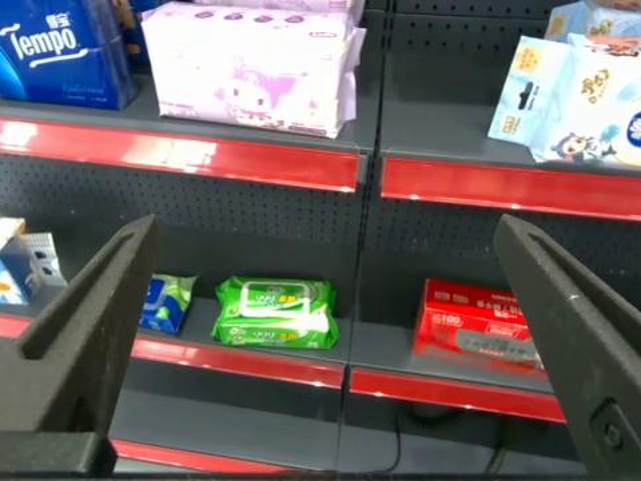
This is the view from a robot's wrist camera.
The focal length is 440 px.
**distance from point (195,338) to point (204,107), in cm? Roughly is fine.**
Best guess: 39 centimetres.

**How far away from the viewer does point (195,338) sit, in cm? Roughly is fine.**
I'd estimate 70 centimetres.

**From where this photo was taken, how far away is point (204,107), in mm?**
It's 457 millimetres away.

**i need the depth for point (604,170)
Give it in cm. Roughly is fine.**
About 44 centimetres from the camera.

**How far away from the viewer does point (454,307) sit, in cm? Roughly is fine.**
Approximately 66 centimetres.

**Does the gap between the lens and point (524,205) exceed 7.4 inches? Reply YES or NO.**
YES

